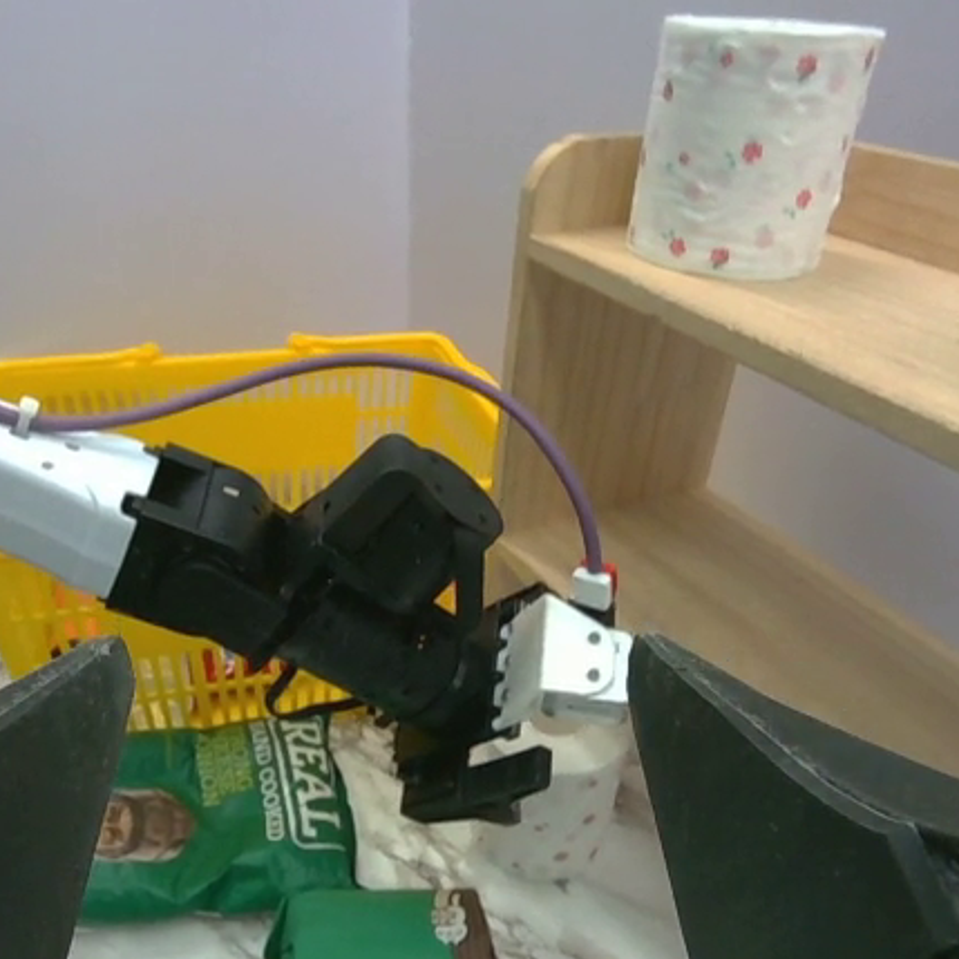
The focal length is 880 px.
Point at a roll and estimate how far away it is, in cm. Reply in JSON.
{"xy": [754, 110], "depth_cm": 41.4}
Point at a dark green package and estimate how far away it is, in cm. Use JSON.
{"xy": [229, 821], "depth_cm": 62.9}
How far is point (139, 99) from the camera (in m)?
0.778
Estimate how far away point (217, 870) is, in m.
0.591
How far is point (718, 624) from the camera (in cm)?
55.8
